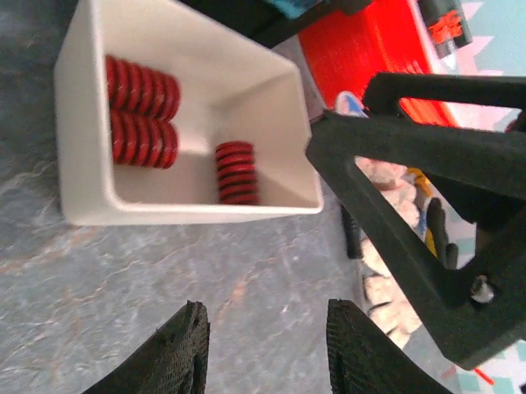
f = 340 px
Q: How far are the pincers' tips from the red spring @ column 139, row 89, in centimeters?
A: The distance from the fingertips to the red spring @ column 139, row 89 is 15.7cm.
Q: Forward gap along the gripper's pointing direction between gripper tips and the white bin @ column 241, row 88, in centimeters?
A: Along the gripper's pointing direction, the white bin lies ahead of the fingertips by 19.6cm.
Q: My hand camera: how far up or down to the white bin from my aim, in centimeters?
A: For the arm to point straight at the white bin, its up/down shift in the gripper's own frame is 4.7cm up.
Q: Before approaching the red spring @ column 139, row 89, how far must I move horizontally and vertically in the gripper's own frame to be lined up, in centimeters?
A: The alignment correction needed for the red spring @ column 139, row 89 in the gripper frame is 7.5cm left and 5.2cm up.
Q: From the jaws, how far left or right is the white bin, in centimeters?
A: The lateral shift required before the jaws line up with the white bin is 2.5cm left.
